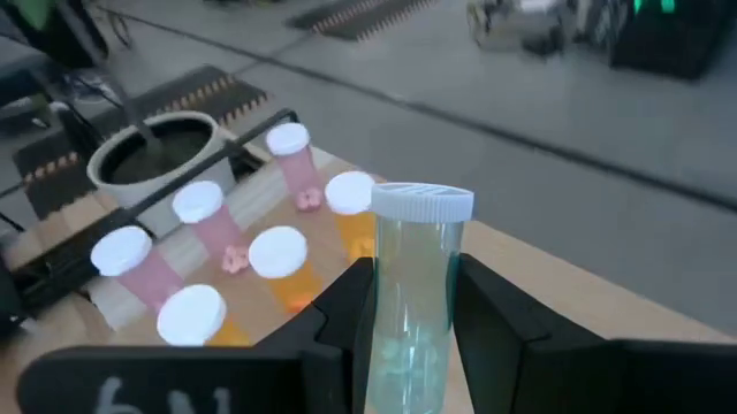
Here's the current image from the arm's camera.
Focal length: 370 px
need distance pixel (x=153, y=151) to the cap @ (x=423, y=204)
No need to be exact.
39 cm
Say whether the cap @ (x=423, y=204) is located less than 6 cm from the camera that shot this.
no
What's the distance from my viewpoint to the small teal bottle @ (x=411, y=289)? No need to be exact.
10 cm
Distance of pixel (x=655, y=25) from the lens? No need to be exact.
202 cm
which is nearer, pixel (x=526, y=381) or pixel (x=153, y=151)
pixel (x=526, y=381)
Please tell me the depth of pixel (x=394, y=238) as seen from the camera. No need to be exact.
10 cm
